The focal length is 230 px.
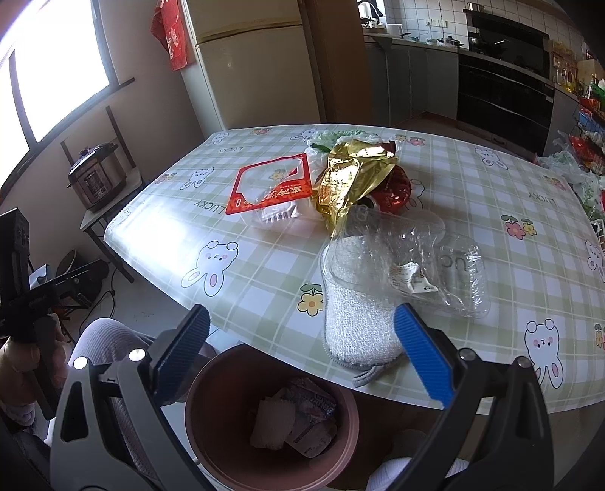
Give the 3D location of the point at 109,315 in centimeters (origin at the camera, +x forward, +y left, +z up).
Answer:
(86.4, 101.9, -38.8)

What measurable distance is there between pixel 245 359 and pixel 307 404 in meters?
0.197

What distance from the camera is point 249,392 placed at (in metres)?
0.383

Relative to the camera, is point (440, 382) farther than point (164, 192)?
No

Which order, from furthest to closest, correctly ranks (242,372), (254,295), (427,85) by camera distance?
(427,85)
(242,372)
(254,295)

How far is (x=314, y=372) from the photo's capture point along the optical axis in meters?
0.199

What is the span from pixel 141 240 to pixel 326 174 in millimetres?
386

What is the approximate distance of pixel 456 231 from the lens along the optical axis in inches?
10.69

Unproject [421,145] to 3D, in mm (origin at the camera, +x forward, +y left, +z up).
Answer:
(449, -271, 222)

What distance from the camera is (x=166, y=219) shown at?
42.6cm

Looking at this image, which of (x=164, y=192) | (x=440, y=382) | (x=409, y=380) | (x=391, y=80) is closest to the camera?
(x=440, y=382)

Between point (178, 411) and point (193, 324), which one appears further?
point (178, 411)

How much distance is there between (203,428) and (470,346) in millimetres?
389

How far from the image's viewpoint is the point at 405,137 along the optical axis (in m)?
0.487

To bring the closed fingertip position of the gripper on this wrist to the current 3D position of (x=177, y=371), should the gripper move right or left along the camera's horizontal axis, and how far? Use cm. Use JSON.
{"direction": "left", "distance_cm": 5.0}

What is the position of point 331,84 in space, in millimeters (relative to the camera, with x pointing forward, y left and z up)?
(887, -130, 731)

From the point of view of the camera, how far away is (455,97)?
4.630ft

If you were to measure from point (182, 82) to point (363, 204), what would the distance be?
4.449 ft

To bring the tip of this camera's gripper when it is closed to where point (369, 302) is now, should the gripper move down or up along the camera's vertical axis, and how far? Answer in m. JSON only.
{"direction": "down", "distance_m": 0.022}

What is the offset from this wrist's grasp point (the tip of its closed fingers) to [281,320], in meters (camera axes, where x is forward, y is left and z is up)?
(0.110, 0.024, -0.047)

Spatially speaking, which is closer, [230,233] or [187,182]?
[230,233]

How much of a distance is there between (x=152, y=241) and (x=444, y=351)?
473 mm

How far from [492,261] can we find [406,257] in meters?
0.130

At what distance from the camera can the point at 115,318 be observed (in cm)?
85.0

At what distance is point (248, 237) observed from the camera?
13.30 inches

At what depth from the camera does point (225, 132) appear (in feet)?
2.478

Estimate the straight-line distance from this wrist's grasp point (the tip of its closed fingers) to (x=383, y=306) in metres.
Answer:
0.113
